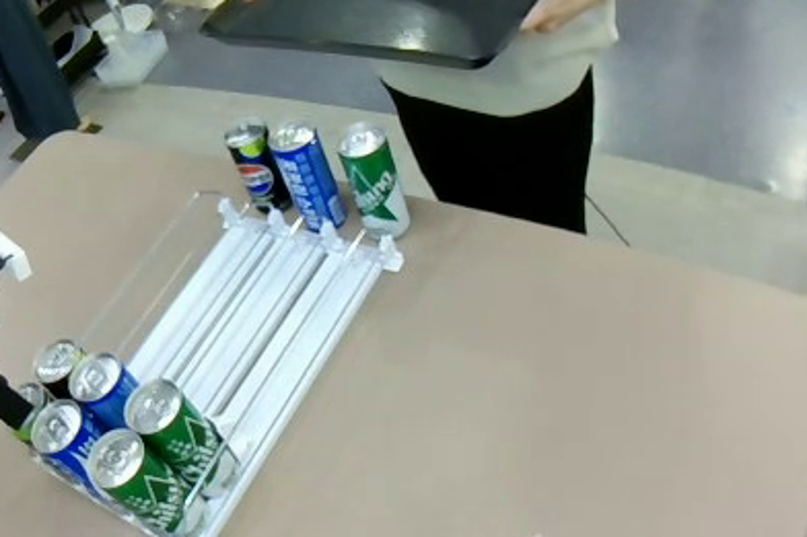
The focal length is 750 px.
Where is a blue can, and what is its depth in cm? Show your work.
Location: (101, 383)
Endpoints: (86, 411), (124, 370)
Size in the image = sqrt((124 - 86)^2 + (411 - 370)^2) = 56 px
True size ≈ 4.8 cm
Distance = focal length * true size / size in the image = 750 * 4.8 / 56 = 64.3 cm
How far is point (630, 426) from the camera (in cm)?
61.6
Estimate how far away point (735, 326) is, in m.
0.638
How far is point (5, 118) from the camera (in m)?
3.214
